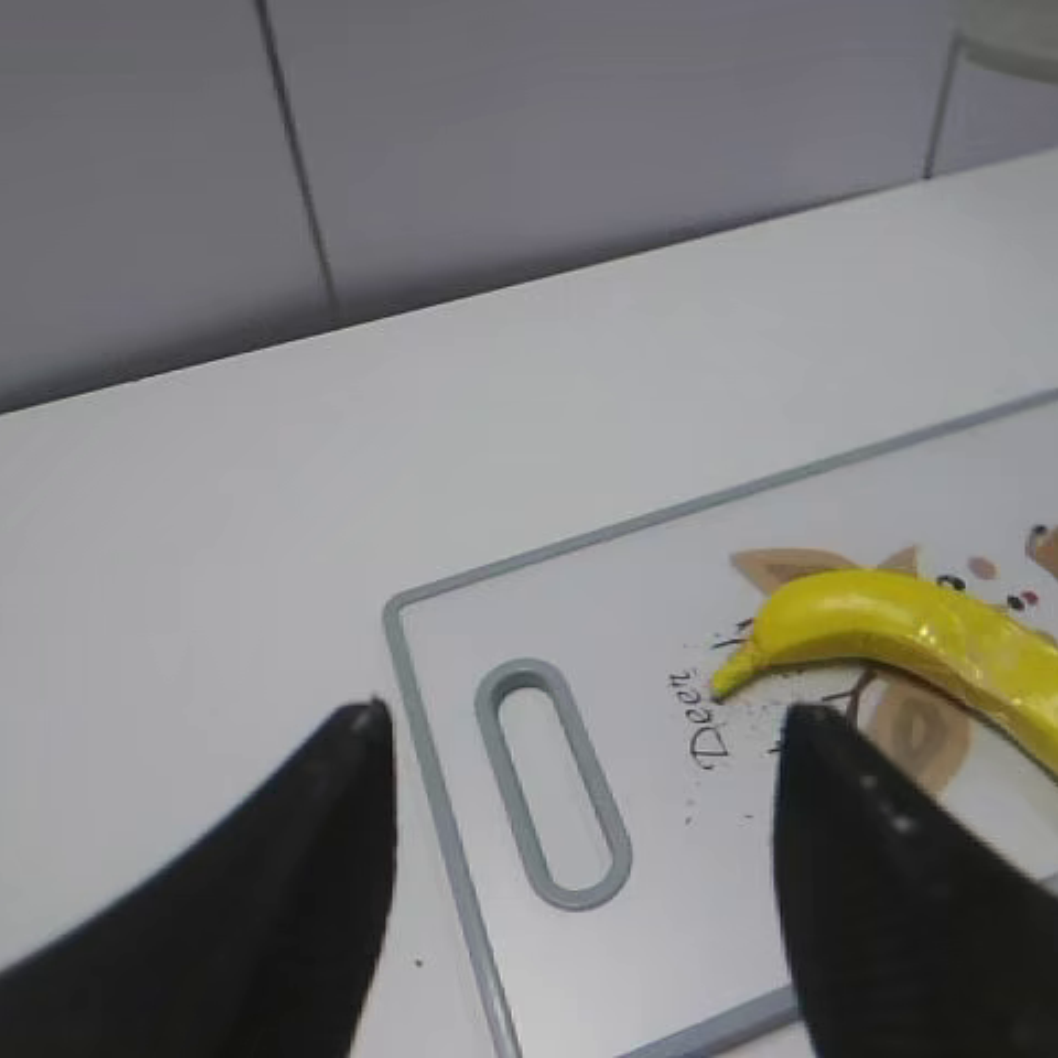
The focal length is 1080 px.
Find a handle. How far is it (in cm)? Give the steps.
Pixel: (523, 673)
Opposite edges: (504, 800), (600, 768)
Apparent span = √((600 − 504)² + (800 − 768)²) = 101 px
True span ≈ 4.0 cm
Distance from the camera = focal length × true span ÷ apparent span = 1080 × 4.0 ÷ 101 = 42.8 cm
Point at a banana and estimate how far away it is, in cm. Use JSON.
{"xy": [891, 618], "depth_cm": 42.7}
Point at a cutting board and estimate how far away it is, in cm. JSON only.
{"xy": [600, 794], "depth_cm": 41.8}
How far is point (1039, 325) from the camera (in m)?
0.58
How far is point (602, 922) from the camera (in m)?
0.39
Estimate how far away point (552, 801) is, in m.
0.42
